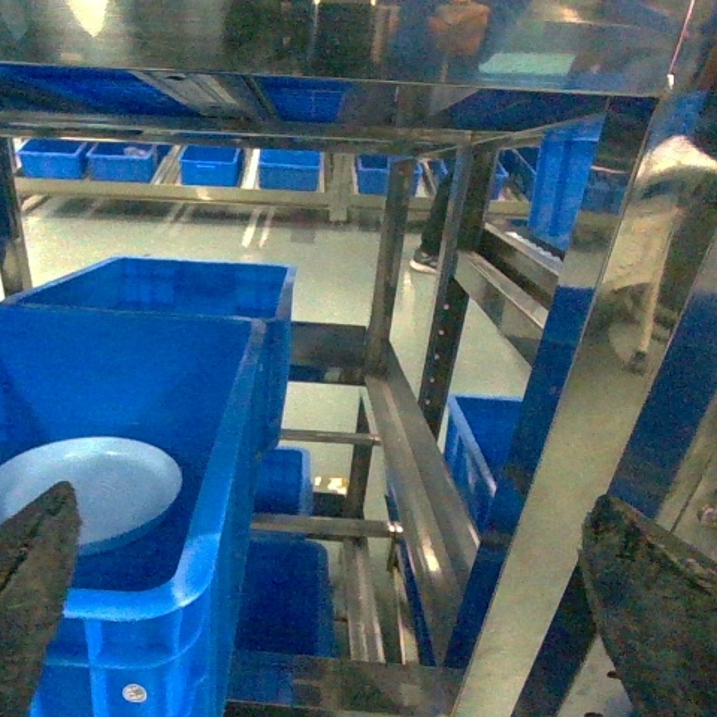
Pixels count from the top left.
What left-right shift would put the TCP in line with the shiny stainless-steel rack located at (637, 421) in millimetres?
148 right
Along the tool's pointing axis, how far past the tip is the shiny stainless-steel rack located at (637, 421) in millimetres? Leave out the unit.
141
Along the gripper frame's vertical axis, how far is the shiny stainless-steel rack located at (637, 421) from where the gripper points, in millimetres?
80 down
